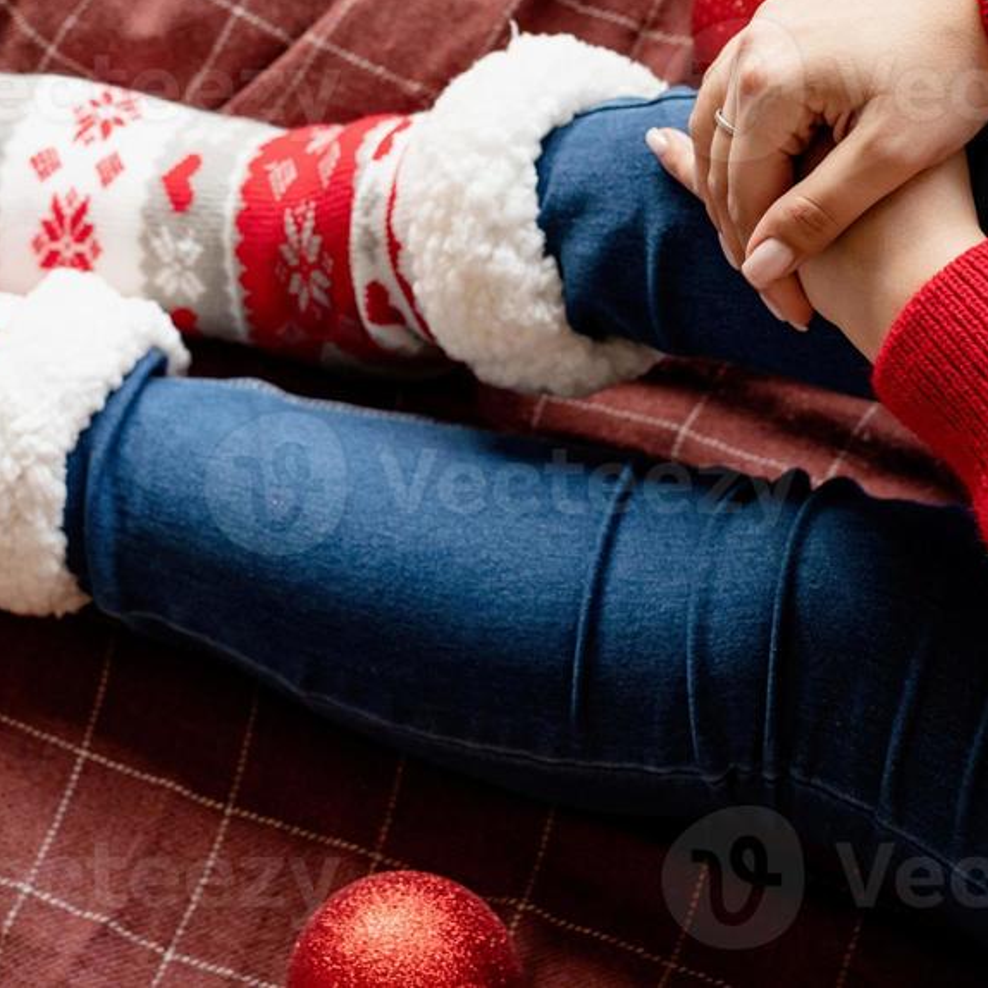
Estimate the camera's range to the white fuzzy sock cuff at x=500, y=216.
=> 114.3 cm
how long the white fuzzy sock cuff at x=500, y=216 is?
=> 13.4 cm
